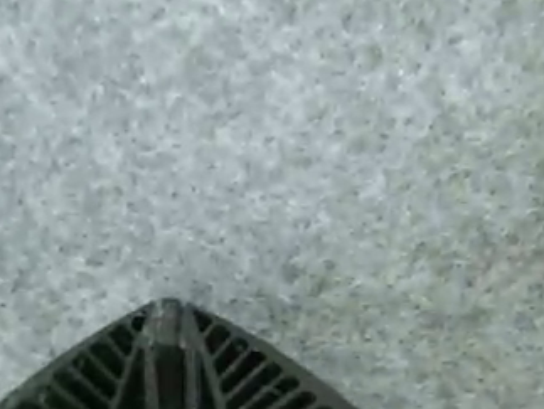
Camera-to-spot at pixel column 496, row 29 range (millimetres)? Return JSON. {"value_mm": 124}
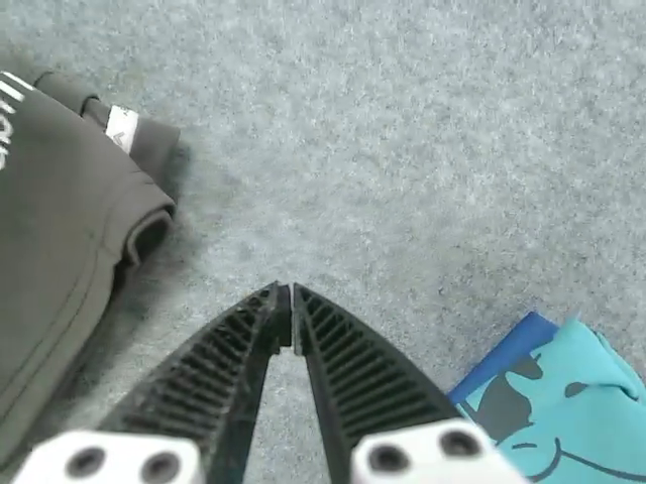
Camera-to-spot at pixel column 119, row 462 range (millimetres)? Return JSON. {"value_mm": 71}
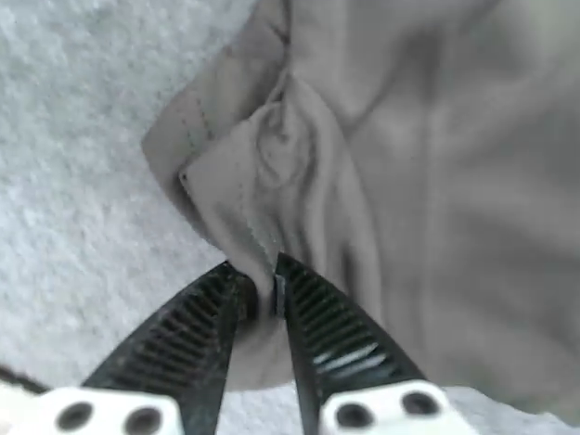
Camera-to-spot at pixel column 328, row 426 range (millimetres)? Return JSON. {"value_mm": 72}
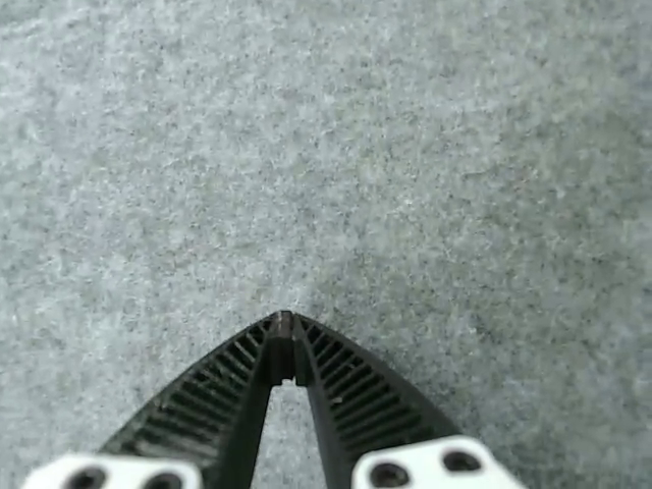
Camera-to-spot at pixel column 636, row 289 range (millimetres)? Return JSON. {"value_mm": 121}
